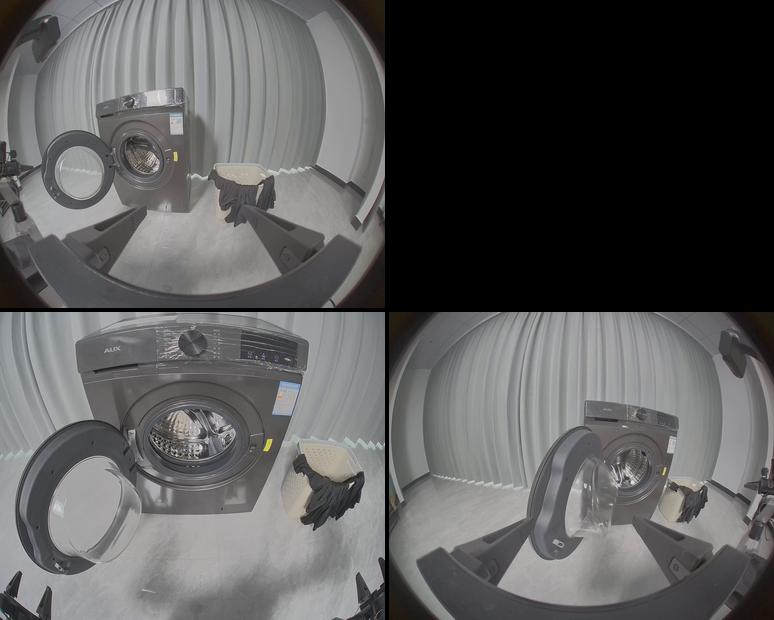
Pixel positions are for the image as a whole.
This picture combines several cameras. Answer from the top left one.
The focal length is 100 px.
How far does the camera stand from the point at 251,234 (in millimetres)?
524

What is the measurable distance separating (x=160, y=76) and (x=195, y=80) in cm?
35.5

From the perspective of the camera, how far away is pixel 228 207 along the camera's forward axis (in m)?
0.562

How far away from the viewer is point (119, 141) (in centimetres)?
56.8

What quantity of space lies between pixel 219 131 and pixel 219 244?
3.287 ft

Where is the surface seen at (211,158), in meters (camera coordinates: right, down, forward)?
(0.209, 0.045, 1.183)

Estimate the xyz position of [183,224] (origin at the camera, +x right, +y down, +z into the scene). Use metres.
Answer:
(-0.067, 0.499, 0.649)

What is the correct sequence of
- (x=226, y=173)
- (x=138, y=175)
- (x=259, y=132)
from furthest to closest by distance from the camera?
(x=259, y=132) > (x=226, y=173) > (x=138, y=175)

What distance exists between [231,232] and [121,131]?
37.39 inches

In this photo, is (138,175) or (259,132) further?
(259,132)

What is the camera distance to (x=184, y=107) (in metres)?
0.493

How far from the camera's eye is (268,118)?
39.80 inches

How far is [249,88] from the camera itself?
91.5cm

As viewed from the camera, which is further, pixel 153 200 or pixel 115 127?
pixel 153 200

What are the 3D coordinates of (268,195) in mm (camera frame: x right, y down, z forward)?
(465, 252, 525)

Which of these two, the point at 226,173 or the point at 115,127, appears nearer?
the point at 115,127

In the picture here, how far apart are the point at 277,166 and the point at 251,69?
1269 millimetres

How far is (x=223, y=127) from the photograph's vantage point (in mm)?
1054

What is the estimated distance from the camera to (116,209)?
720 mm

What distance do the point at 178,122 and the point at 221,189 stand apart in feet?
1.378

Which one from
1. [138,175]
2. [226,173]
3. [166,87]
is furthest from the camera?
[166,87]

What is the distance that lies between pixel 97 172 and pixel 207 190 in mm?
932

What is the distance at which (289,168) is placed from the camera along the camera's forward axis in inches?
46.74
